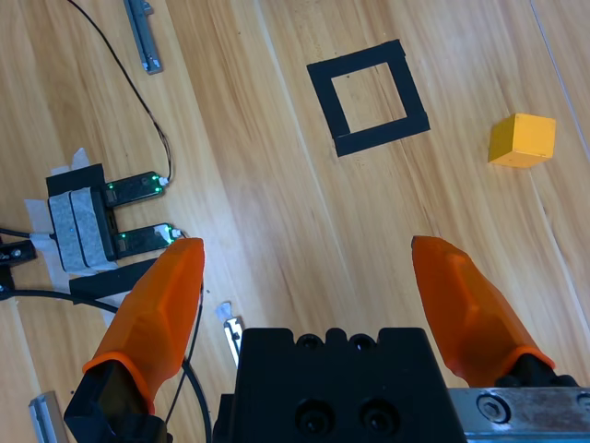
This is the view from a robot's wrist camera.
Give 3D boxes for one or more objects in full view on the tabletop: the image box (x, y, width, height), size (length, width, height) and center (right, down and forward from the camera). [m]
1. yellow cube: [489, 114, 67, 54], [0.045, 0.045, 0.039], [0.222, -0.077, 0.358] m

